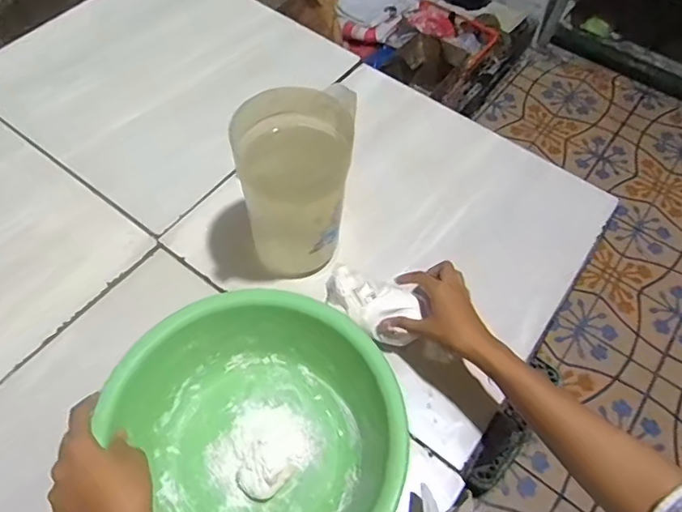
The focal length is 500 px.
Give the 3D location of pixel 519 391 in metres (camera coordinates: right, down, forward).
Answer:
(0.177, 0.135, 0.499)

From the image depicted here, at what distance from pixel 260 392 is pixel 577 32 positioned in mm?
2315

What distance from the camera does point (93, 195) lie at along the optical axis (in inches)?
29.59

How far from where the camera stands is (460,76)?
1767 millimetres

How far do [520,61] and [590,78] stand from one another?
32.1 cm

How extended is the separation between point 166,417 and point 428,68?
152.2 centimetres

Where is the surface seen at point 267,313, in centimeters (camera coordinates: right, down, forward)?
(-8.4, 6.5, 57.5)

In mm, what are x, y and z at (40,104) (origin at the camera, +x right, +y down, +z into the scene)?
(-448, -225, 750)

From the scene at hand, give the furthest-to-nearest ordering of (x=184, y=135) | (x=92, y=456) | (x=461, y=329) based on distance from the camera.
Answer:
1. (x=184, y=135)
2. (x=461, y=329)
3. (x=92, y=456)

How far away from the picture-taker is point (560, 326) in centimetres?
157.5

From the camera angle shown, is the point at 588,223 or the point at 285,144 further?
the point at 588,223

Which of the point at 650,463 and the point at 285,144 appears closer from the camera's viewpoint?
the point at 650,463

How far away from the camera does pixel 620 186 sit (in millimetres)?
1920

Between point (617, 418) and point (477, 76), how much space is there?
4.494ft

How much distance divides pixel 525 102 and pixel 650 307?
0.983m

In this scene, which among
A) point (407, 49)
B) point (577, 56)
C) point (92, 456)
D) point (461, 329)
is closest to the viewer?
point (92, 456)

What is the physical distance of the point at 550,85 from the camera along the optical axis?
2165 mm

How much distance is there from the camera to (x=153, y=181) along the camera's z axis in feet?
2.642

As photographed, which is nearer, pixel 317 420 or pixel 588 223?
pixel 317 420

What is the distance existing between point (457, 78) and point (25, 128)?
140.3cm

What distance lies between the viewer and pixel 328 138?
56.2cm

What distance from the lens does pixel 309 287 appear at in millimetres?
668

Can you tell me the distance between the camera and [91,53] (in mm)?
768
